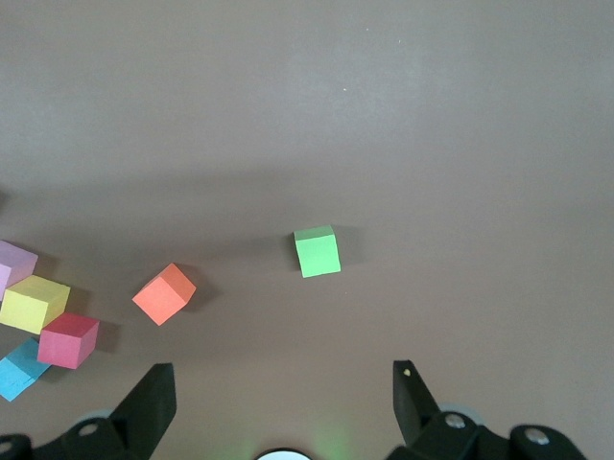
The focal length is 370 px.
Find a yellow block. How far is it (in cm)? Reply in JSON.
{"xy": [35, 301], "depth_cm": 56.3}
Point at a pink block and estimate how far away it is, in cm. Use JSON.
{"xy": [69, 337], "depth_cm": 58.0}
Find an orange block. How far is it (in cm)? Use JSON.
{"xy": [169, 291], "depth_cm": 56.3}
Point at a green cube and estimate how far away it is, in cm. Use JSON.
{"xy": [317, 243], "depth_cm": 55.1}
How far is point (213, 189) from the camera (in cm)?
58.2
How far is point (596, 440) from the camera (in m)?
0.743
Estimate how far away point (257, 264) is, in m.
0.617
